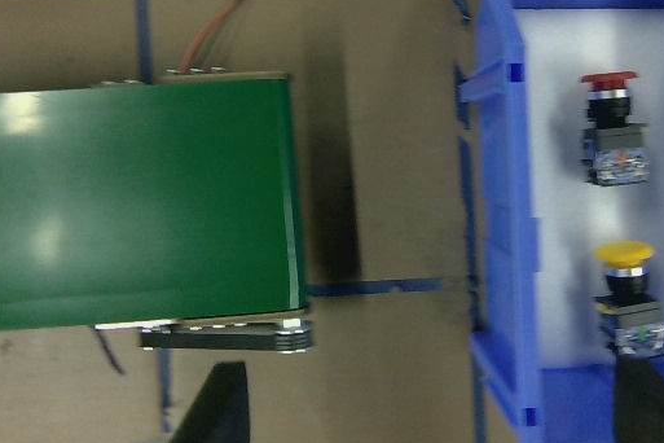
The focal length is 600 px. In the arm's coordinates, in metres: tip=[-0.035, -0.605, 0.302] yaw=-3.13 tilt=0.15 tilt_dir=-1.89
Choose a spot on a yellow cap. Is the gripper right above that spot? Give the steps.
Yellow cap: at (620, 254)
Where the gripper would land: (382, 251)
Error right in the image ≈ 0.162 m
Error up in the image ≈ 0.000 m
Image right, in the arm's axes = (cos(yaw), sin(yaw)) = (cos(-3.13), sin(-3.13)) = (-1.000, -0.012)
Image up, in the arm's axes = (-sin(yaw), cos(yaw)) = (0.012, -1.000)
Move = error right × image right + error up × image up = 0.162 × (-1.000, -0.012) + 0.000 × (0.012, -1.000) = (-0.162, -0.002) m
New position = tip + move = (-0.035, -0.605) + (-0.162, -0.002) = (-0.197, -0.607) m
Length of the move = √((-0.162)² + (-0.002)²) = 0.162 m
Lined up (within 0.02 m)? 0.162 ≥ 0.02, so no
